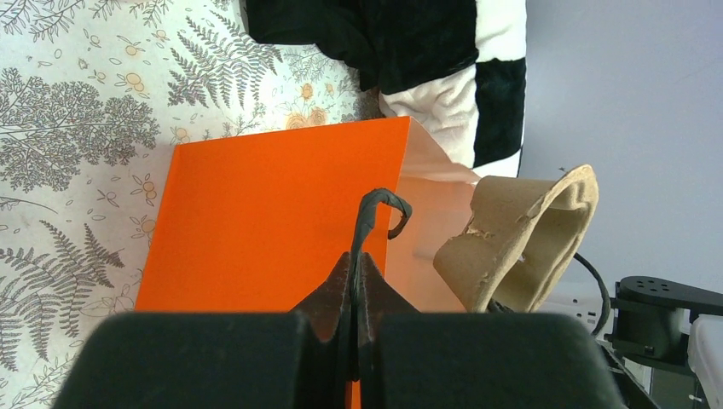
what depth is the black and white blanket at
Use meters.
0.473 m.

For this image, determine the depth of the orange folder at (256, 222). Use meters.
0.245 m.

